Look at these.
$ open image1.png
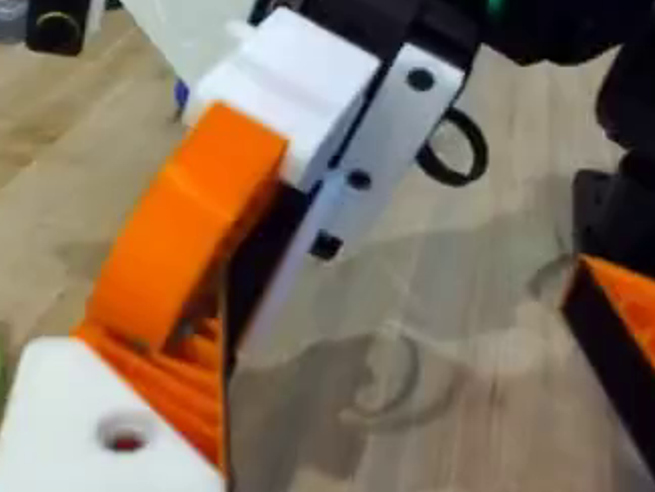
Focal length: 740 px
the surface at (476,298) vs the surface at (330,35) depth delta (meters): 0.27
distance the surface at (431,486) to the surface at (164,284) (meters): 0.25
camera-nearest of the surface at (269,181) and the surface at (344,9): surface at (269,181)
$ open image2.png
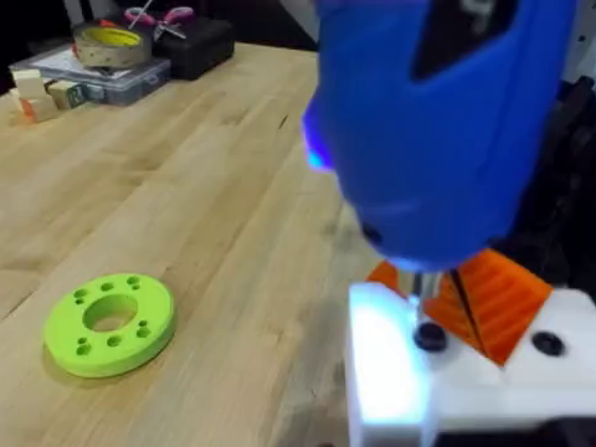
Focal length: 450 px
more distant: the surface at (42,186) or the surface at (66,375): surface at (42,186)
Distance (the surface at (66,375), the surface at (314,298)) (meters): 0.19
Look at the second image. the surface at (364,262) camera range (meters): 0.42
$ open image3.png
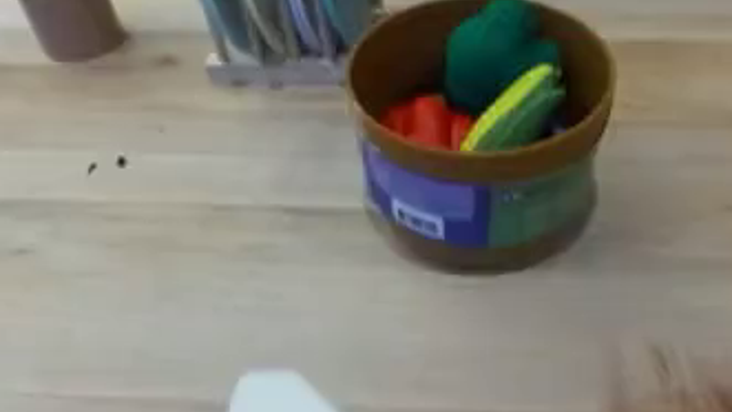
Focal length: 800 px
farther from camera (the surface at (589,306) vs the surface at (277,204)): surface at (277,204)
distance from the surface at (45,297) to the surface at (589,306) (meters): 0.30
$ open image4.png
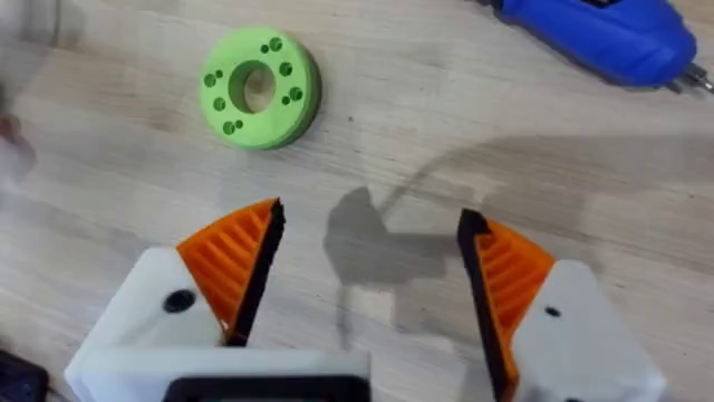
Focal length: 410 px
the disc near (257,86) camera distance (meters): 0.31
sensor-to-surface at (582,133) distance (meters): 0.26
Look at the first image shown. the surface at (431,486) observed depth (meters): 0.34
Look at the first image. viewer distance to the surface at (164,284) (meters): 0.13
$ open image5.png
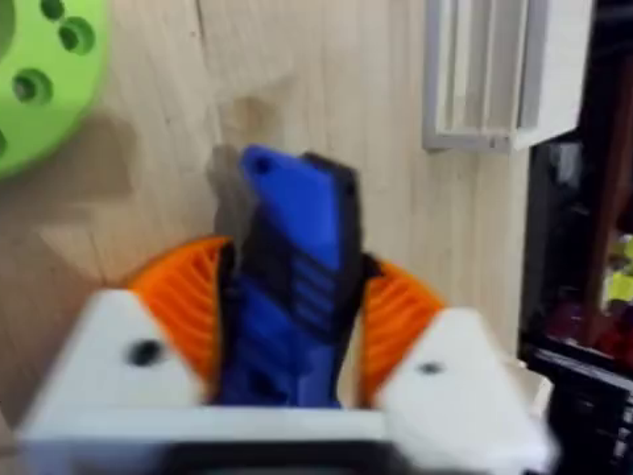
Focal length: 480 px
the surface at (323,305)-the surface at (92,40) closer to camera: surface at (92,40)
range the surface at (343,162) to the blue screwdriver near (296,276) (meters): 0.10
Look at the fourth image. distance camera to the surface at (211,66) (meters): 0.30
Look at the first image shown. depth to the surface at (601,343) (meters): 0.17
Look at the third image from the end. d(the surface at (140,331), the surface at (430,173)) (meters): 0.18
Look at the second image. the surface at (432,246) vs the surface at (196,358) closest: surface at (432,246)
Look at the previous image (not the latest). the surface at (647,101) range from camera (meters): 0.25
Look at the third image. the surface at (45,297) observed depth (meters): 0.47
